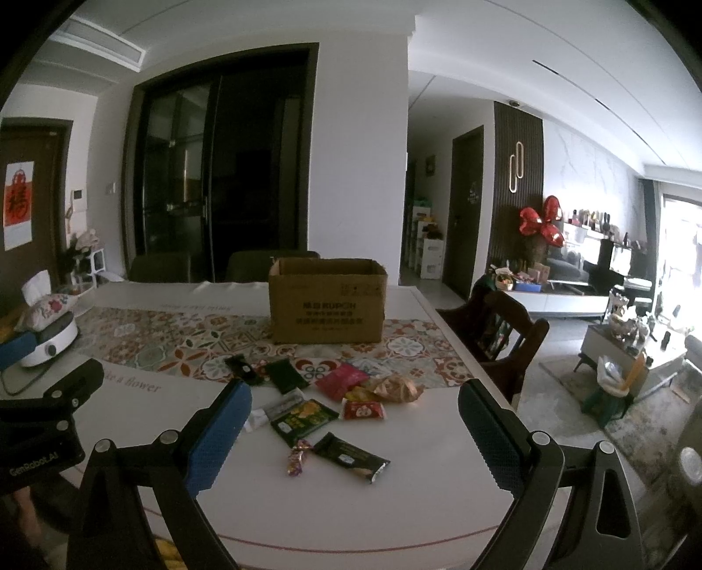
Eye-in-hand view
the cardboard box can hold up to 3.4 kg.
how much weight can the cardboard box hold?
it can hold up to 3.4 kg.
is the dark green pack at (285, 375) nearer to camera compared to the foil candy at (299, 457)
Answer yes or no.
no
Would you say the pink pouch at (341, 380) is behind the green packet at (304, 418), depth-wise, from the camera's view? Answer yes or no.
yes
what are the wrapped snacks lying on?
they're on a white table with a patterned strip across it.
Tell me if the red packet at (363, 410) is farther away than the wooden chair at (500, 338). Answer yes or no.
no
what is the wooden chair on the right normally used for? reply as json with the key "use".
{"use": "sitting on"}
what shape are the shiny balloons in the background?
they look heart-shaped.
